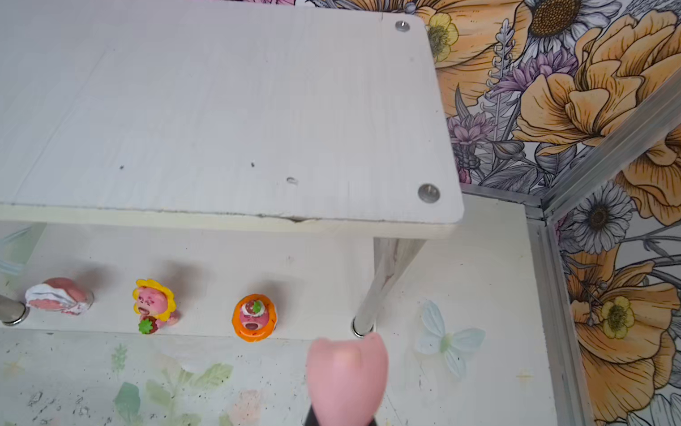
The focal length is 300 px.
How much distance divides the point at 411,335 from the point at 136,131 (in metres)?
0.44

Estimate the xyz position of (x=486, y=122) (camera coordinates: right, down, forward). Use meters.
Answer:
(0.256, -0.145, 0.542)

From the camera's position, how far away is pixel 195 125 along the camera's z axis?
0.621ft

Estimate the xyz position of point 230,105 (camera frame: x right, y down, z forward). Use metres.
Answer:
(-0.072, -0.064, 0.200)

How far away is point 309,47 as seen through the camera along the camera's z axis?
0.782ft

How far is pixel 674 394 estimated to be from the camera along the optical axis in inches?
14.51

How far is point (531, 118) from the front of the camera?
1.714 feet

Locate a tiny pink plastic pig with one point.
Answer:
[348, 370]

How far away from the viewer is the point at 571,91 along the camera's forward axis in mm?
474

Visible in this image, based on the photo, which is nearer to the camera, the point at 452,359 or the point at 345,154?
the point at 345,154

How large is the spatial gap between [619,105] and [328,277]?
1.672 ft

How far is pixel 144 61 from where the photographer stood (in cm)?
21.8

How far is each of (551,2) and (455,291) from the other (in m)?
0.40

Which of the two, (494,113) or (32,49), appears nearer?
(32,49)

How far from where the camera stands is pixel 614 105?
1.574 ft

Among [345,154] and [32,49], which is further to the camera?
[32,49]

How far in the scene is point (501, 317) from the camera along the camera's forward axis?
49.6 centimetres

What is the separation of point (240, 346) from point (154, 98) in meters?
0.36
